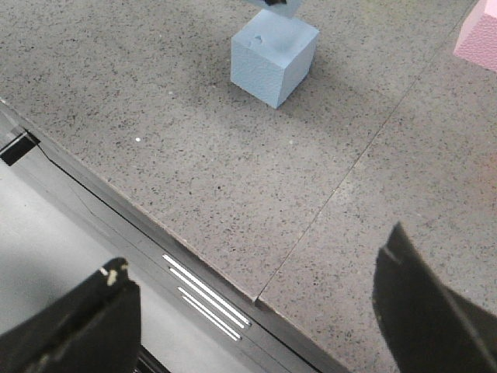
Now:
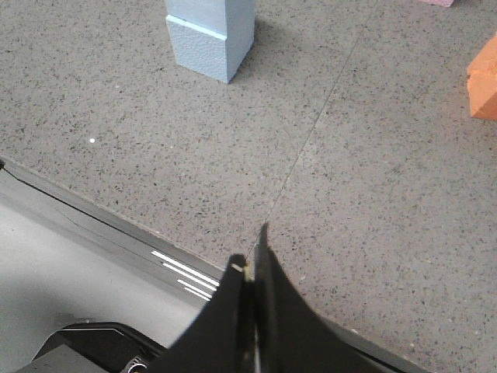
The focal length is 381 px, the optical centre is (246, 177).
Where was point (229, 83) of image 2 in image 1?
[277, 109]
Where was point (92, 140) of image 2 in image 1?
[137, 139]
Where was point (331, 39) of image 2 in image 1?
[383, 84]
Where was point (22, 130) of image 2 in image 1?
[73, 117]
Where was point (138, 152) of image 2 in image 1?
[179, 159]
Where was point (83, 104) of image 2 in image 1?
[135, 103]
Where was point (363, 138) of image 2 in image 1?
[399, 187]
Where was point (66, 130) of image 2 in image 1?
[115, 124]
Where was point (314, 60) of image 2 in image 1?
[363, 101]
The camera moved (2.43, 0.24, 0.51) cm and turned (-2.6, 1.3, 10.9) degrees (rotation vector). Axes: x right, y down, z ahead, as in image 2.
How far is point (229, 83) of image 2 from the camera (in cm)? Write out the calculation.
In image 1: (277, 109)
Lens distortion: small
Without the rotation = (277, 109) rotated by (2.6, -1.3, -10.9) degrees = (253, 87)
Disparity in x = 253 - 229 = 24 px
Pixels from centre = 253 - 246 = 7 px
Depth = (focal length * move right - pixels from centre * move ahead) / disparity = (381 * 2.43 - 7 * 0.51) / 24 = (925.83 - 3.57) / 24 = 922.26 / 24 = 38.4 cm
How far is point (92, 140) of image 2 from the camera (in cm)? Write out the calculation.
In image 1: (137, 139)
Lens distortion: small
Without the rotation = (137, 139) rotated by (2.6, -1.3, -10.9) degrees = (120, 144)
Disparity in x = 120 - 92 = 28 px
Pixels from centre = 120 - 246 = -126 px
Depth = (focal length * move right - pixels from centre * move ahead) / disparity = (381 * 2.43 - (-126) * 0.51) / 28 = (925.83 - (-64.26)) / 28 = 990.09 / 28 = 35.4 cm
